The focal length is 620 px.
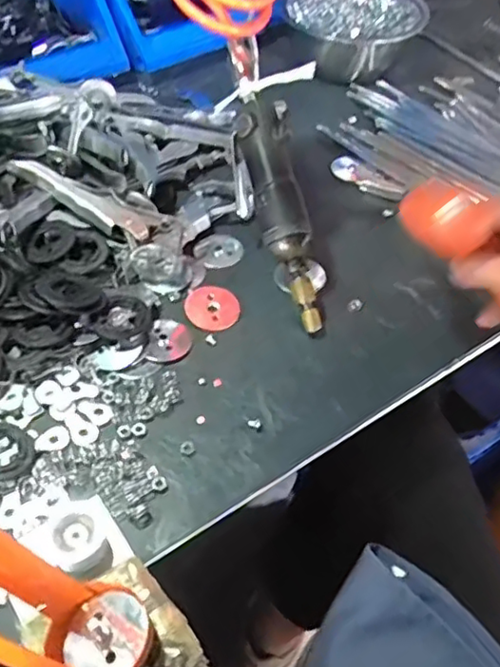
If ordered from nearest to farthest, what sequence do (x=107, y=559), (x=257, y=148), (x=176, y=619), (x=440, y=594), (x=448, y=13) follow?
1. (x=176, y=619)
2. (x=107, y=559)
3. (x=440, y=594)
4. (x=257, y=148)
5. (x=448, y=13)

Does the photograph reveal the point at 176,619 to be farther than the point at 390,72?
No

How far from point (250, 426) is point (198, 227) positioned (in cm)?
21.0

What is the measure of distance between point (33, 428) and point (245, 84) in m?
0.337

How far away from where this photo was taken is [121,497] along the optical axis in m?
0.411

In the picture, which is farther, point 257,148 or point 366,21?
point 366,21

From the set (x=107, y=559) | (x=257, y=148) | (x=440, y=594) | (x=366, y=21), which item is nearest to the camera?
(x=107, y=559)

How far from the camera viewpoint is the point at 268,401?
47.9 cm

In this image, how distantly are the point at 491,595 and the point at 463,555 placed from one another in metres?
0.041

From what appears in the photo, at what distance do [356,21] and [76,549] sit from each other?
73.7 centimetres

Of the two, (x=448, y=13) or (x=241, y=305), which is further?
(x=448, y=13)

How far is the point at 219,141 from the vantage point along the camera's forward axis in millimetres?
655

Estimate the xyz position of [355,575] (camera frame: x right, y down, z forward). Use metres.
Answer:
(0.085, 0.194, 0.496)

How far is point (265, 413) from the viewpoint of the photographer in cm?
47.1

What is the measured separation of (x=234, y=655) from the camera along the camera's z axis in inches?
33.19

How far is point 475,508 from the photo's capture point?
581mm

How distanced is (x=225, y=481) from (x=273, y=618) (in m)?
0.475

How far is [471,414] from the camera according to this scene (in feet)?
3.457

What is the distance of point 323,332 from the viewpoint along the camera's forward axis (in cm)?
52.6

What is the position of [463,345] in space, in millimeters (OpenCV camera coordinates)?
(183, 10, 536)

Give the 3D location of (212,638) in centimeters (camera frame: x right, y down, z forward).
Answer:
(-5.2, 42.1, 85.1)

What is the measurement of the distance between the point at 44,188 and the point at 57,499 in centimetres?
28.6

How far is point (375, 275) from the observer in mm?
574
